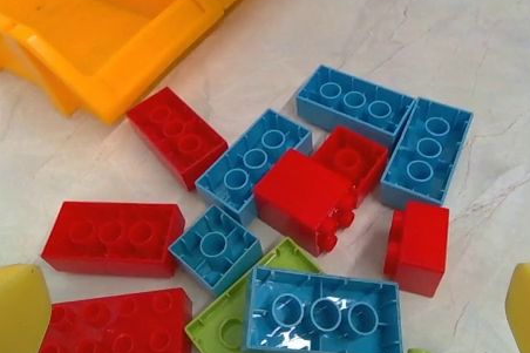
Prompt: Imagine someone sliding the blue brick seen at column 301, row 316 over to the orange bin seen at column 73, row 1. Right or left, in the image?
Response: left

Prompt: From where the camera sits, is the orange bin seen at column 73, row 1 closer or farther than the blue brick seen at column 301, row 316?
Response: farther

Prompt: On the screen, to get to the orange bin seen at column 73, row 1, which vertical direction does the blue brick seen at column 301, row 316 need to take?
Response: up

